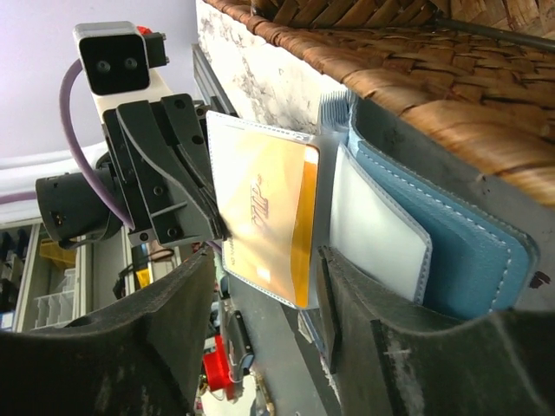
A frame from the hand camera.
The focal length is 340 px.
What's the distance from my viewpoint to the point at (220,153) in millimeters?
roughly 160 millimeters
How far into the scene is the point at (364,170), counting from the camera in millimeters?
roughly 112 millimeters
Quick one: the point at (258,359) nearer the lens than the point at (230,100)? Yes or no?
no
